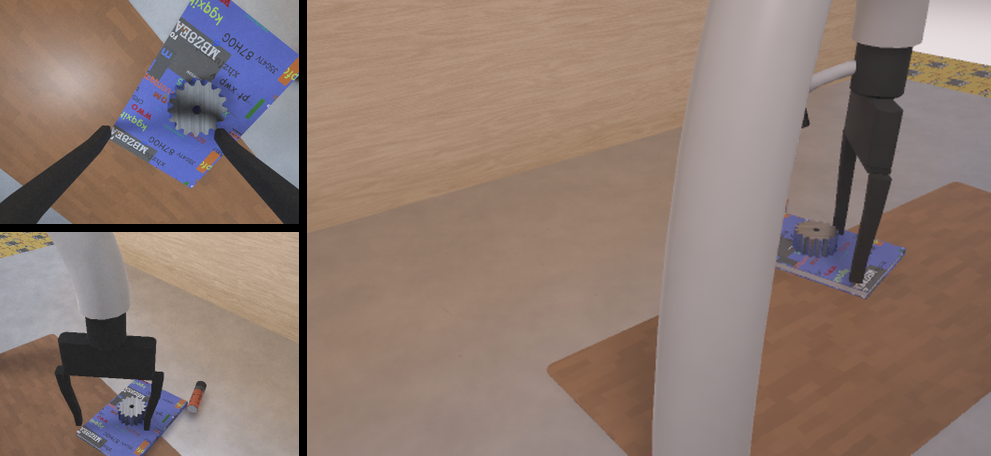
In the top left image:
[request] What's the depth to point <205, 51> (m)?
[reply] about 0.139 metres
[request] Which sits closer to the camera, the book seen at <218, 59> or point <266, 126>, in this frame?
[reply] the book seen at <218, 59>
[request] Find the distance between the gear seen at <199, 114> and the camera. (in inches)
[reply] about 5.3 inches
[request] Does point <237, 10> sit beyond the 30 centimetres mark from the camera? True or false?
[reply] false
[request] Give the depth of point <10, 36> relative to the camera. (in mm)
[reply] about 167 millimetres
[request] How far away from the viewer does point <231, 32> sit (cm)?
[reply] about 13.2 centimetres
